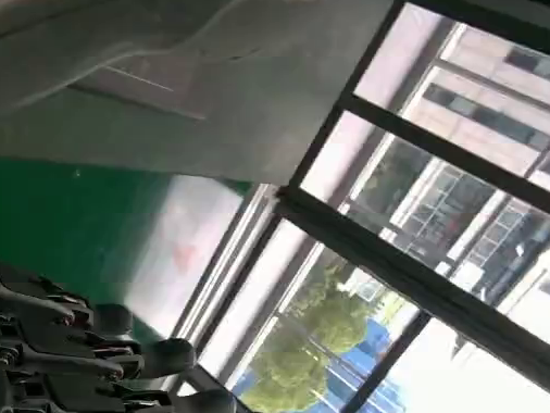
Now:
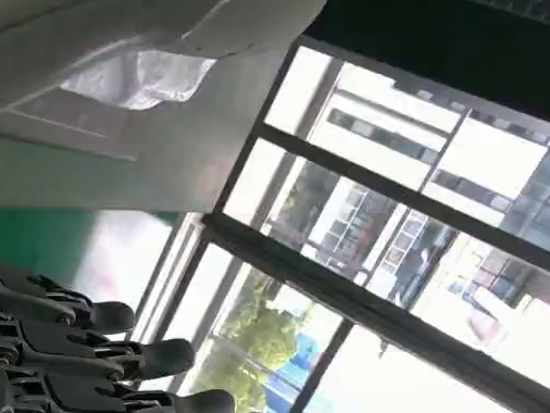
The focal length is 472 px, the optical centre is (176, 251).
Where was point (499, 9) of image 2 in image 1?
out of view
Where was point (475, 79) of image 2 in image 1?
out of view
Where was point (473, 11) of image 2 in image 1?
out of view
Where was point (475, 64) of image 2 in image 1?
out of view
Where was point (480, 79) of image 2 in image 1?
out of view
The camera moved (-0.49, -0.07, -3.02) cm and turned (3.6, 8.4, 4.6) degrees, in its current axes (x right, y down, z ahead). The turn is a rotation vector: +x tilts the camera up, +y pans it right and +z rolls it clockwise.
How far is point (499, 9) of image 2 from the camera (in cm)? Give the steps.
In image 1: out of view, so can't triangulate
Depth by eye ≈ 28.9 cm
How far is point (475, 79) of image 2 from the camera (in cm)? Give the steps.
In image 1: out of view, so can't triangulate
Depth by eye ≈ 30.2 cm
